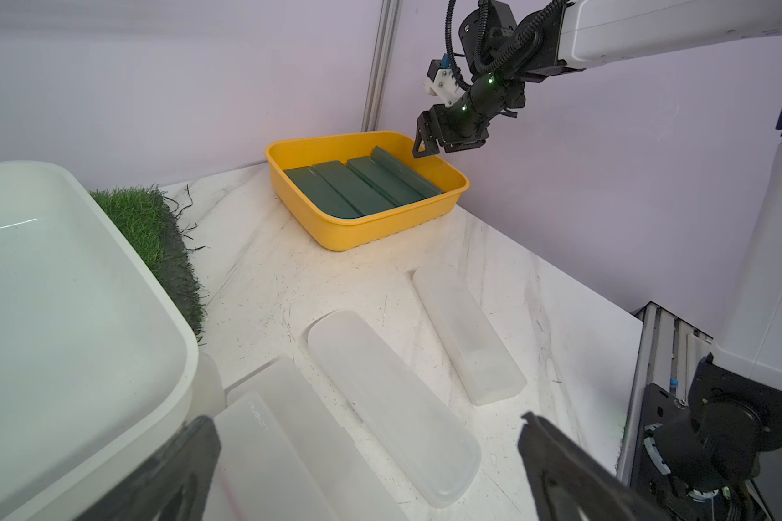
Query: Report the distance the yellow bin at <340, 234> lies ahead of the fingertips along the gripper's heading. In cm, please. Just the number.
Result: 35.8
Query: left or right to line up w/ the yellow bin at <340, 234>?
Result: left
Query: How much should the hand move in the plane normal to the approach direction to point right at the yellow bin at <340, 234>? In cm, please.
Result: left 5.0 and down 8.5
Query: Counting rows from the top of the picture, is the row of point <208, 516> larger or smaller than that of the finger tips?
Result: larger
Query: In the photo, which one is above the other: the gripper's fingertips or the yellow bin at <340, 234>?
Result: the yellow bin at <340, 234>
